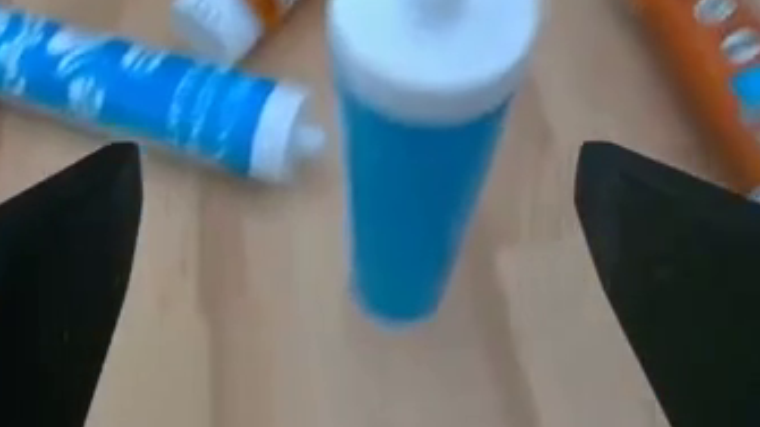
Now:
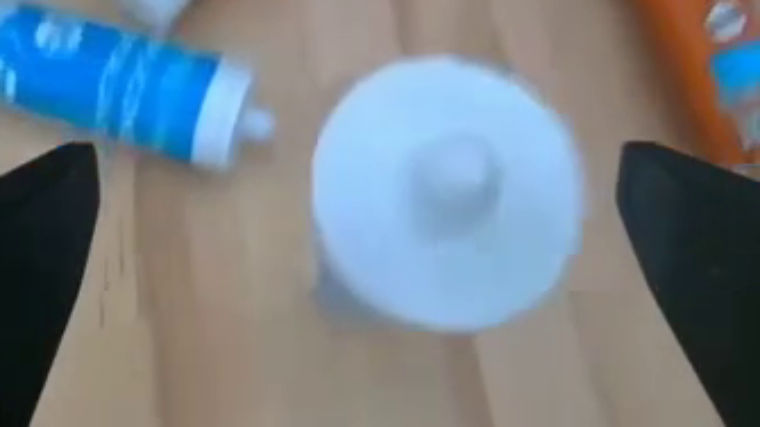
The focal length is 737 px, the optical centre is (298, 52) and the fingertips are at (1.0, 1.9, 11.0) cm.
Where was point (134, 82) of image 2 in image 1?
[202, 99]
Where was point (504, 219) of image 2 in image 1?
[475, 7]
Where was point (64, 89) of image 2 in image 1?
[142, 106]
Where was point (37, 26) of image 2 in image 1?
[124, 54]
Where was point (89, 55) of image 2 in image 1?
[165, 76]
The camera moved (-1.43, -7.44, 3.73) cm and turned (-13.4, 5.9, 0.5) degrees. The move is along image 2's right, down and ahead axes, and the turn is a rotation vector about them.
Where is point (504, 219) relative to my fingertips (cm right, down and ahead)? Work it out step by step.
Match in image 1: (475, 7)
Lens distortion: small
Corrected for the turn = (475, 7) rotated by (13.4, -5.9, -0.5) degrees = (401, -171)
Disparity in y = -171 - 219 = -390 px
Pixels from centre = -171 - 52 = -223 px
Depth = (focal length * move down - pixels from centre * move ahead) / disparity = (737 * (-7.44) - (-223) * 3.73) / (-390) = (-5483.28 - (-831.79)) / (-390) = -4651.49 / (-390) = 11.9 cm
Right of the camera = (x - centre x) * depth / focal length = (504 - 298) * 11.9 / 737 = 3.3 cm
Down from the camera = (y - centre y) * depth / focal length = (219 - 52) * 11.9 / 737 = 2.7 cm
Offset = (right, down, depth) - fingertips = (3.3, 2.7, 11.9) - (1.0, 1.9, 11.0) = (2.3, 0.8, 0.9) cm
Would the fingertips close on that exact spot? maybe
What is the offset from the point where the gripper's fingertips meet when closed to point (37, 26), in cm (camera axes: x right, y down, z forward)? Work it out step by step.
Match in image 1: (124, 54)
Lens distortion: small
Corrected for the turn = (124, 54) rotated by (13.4, -5.9, -0.5) degrees = (34, -122)
Disparity in y = -122 - 26 = -148 px
Pixels from centre = -122 - 52 = -174 px
Depth = (focal length * move down - pixels from centre * move ahead) / disparity = (737 * (-7.44) - (-174) * 3.73) / (-148) = (-5483.28 - (-649.02)) / (-148) = -4834.26 / (-148) = 32.7 cm
Right of the camera = (x - centre x) * depth / focal length = (37 - 298) * 32.7 / 737 = -11.6 cm
Down from the camera = (y - centre y) * depth / focal length = (26 - 52) * 32.7 / 737 = -1.2 cm
Offset = (right, down, depth) - fingertips = (-11.6, -1.2, 32.7) - (1.0, 1.9, 11.0) = (-12.6, -3.1, 21.7) cm
Would the fingertips close on that exact spot? no
